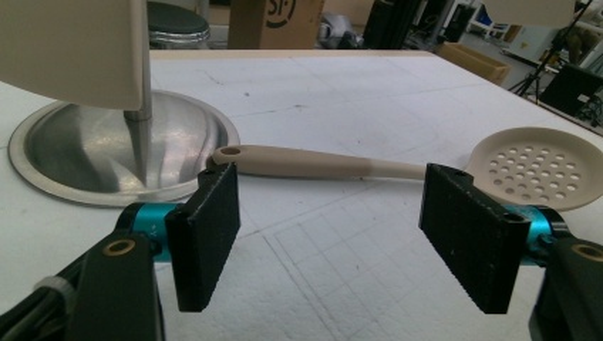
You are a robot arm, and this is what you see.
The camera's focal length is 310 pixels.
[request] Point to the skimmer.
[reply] (342, 165)
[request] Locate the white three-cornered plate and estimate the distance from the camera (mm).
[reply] Not visible
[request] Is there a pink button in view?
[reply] No
